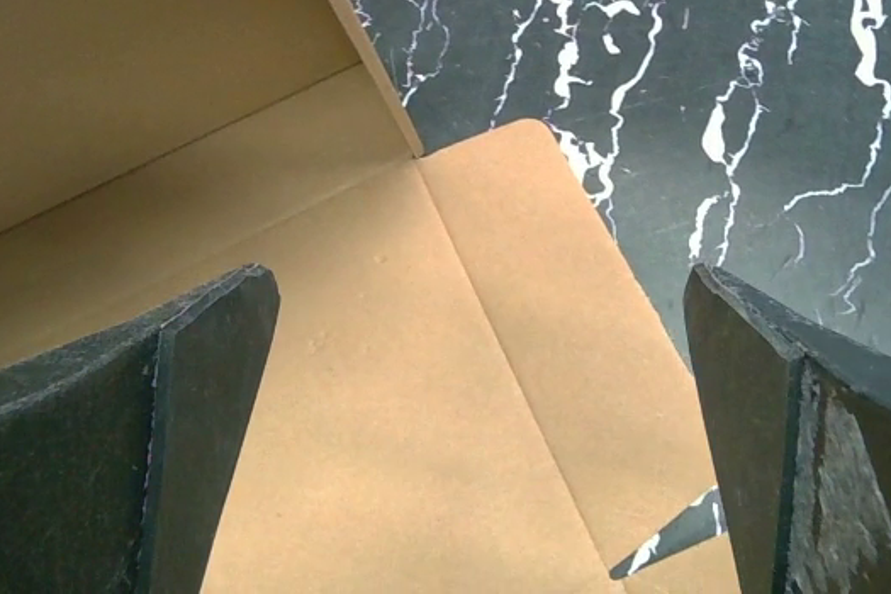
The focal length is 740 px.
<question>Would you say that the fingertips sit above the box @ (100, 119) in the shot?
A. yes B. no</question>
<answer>B.</answer>
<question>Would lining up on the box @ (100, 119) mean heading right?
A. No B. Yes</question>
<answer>A.</answer>
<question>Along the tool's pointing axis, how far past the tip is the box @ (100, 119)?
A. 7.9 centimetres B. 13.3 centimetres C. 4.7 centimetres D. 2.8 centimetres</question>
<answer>B.</answer>
